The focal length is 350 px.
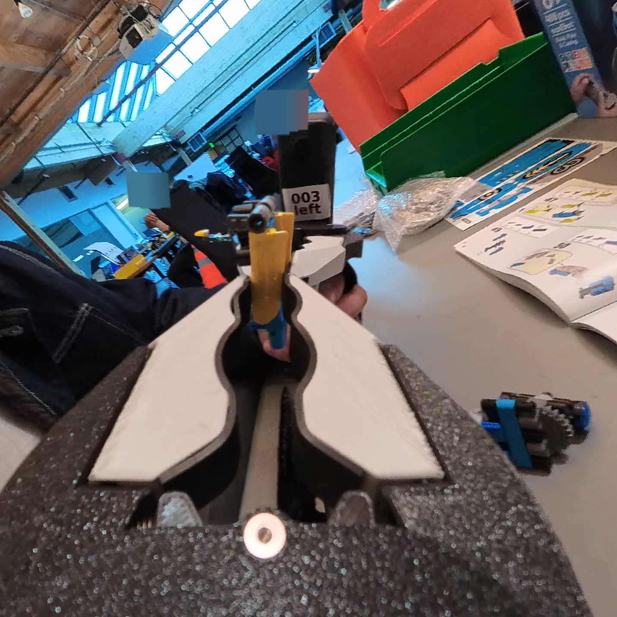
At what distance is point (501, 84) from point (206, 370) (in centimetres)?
60.4

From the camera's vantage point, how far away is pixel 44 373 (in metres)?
0.35

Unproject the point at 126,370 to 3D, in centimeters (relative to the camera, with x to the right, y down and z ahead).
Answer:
(-4.6, 1.6, 8.2)

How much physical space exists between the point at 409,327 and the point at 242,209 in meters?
0.26

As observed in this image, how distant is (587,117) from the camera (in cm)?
50.4

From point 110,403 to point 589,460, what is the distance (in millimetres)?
226

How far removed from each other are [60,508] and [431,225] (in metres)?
0.51

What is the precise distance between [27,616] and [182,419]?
0.119 feet

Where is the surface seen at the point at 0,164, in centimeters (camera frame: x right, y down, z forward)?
(-434.3, -201.0, 441.7)

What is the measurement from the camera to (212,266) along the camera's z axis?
2685mm

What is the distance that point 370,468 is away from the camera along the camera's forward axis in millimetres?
66

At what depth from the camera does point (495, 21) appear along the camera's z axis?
682mm

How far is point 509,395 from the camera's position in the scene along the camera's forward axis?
8.59 inches

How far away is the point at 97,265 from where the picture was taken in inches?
178.51

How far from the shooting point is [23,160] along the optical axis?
455.0 cm

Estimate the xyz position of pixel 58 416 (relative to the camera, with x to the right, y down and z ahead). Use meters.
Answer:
(-0.260, 0.112, 0.330)

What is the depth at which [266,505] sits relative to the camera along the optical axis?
0.27 metres

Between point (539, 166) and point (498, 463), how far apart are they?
0.51m
